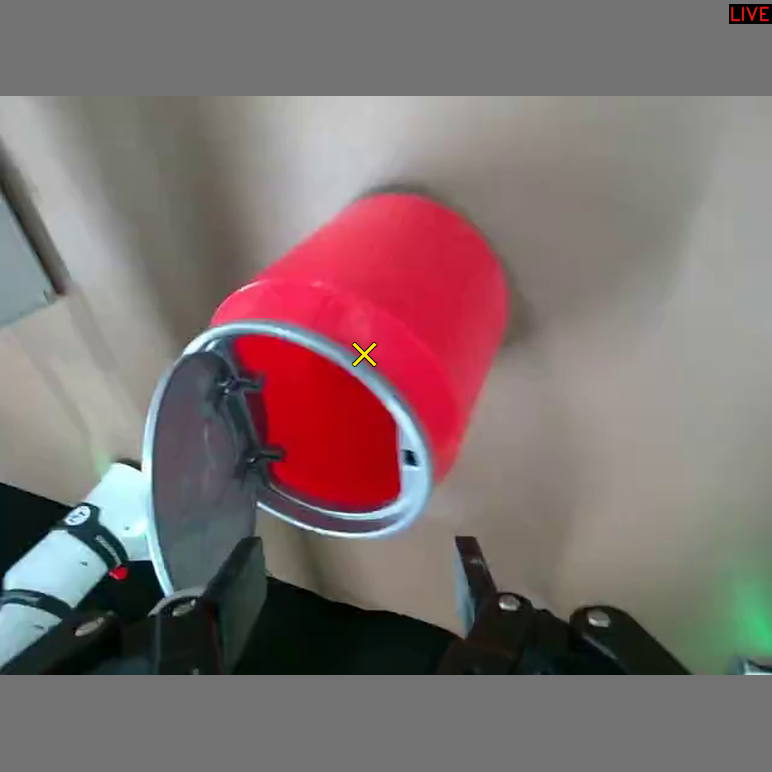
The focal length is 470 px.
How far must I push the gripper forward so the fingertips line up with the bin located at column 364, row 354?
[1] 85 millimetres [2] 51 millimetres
[1] 85 millimetres
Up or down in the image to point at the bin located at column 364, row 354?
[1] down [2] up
[2] up
